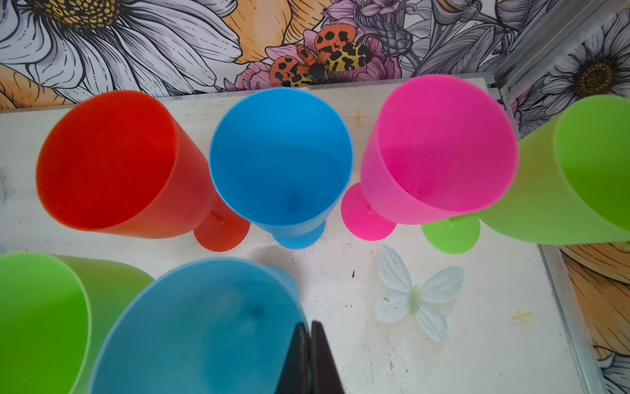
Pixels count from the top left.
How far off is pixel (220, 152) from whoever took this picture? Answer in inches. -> Roughly 5.3 inches from the viewpoint.
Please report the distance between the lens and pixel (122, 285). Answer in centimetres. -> 14.0 centimetres, roughly.
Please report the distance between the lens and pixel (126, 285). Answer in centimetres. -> Looks like 14.3 centimetres.
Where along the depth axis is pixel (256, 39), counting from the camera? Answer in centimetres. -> 28.3 centimetres, roughly.
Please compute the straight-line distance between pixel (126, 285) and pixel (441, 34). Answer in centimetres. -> I'd say 43.4 centimetres.
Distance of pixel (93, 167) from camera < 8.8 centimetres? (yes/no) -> no
